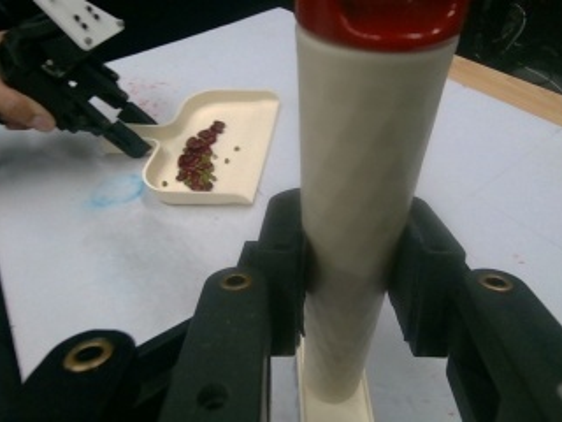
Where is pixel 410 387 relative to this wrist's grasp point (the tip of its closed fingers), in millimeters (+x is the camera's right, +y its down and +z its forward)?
(56, 95, 102)

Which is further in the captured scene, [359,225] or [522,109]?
[522,109]

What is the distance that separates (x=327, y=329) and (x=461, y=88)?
0.43 meters

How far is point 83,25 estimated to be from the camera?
315mm

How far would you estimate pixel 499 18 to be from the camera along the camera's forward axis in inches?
61.37

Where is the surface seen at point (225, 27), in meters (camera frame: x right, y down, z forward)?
(-0.090, -0.303, 0.639)

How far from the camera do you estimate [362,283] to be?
88 millimetres

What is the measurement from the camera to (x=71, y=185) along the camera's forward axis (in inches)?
15.07

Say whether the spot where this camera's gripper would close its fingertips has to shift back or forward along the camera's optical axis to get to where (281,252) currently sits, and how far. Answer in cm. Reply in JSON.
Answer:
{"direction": "back", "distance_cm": 3.4}

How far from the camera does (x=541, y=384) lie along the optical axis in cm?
4.6

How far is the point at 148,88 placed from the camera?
1.678 feet

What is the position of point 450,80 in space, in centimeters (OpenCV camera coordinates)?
(22.5, -17.4, 48.8)

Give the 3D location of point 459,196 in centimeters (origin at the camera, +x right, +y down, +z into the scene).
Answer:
(15.4, -1.3, 31.6)

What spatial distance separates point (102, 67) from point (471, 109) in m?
0.38

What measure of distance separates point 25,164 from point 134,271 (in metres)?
0.21

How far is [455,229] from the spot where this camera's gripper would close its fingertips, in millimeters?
217

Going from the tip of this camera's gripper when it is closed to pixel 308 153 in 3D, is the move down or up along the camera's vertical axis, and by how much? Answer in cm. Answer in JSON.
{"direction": "up", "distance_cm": 1.7}

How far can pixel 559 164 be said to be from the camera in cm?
32.8

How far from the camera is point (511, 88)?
1.501 ft

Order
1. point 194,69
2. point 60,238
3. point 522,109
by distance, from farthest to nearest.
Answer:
point 194,69 > point 522,109 > point 60,238

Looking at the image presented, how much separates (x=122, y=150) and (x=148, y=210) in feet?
0.27

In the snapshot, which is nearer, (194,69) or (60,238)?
(60,238)

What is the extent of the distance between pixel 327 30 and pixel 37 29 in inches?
13.49

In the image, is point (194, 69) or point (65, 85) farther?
point (194, 69)

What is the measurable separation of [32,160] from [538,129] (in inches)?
20.66

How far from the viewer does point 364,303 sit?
0.308 feet

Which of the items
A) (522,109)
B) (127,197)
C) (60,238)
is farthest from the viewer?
(522,109)
